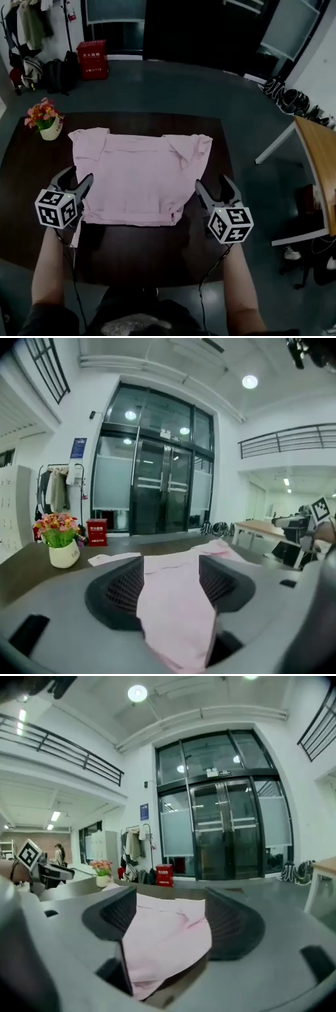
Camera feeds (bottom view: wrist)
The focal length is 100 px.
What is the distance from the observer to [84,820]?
13.924 feet

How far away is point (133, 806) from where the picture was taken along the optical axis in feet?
9.212

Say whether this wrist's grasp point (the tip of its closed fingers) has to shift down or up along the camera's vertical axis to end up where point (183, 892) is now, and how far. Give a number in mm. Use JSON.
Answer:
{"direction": "down", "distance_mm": 223}

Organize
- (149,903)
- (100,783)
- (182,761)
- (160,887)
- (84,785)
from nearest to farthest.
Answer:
(149,903) → (160,887) → (84,785) → (100,783) → (182,761)

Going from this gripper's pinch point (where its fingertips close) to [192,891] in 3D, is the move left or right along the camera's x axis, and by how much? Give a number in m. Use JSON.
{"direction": "right", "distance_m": 0.142}

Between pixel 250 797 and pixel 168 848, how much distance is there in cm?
252.1

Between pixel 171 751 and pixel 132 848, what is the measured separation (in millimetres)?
3448

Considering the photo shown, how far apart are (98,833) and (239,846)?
4138 millimetres

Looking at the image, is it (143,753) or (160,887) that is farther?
(143,753)

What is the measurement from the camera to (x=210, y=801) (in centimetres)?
222.3

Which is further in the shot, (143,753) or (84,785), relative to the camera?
(143,753)

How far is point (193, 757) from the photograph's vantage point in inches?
92.25

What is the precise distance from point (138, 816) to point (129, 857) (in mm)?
1197

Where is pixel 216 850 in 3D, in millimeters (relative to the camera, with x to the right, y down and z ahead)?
(1162, 156, 2241)

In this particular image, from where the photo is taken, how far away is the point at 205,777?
215.1 cm

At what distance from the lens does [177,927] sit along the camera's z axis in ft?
0.865

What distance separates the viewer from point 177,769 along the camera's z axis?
8.452 feet

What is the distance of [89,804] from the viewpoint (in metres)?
2.948

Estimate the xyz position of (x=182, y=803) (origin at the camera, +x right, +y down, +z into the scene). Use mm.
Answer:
(386, -1107, 2570)

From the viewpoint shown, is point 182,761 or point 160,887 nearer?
point 160,887

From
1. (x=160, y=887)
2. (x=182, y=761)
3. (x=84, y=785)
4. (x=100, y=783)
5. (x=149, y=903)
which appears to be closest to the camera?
(x=149, y=903)

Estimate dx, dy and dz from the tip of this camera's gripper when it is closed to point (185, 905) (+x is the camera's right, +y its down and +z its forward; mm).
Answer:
(75, 201, 256)

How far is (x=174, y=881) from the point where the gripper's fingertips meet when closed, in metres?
2.666

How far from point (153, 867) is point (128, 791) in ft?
8.194

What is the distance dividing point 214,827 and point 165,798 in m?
1.644

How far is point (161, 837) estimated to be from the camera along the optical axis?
2835 mm

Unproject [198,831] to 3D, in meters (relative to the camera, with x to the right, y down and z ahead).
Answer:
(0.765, -0.319, 2.398)
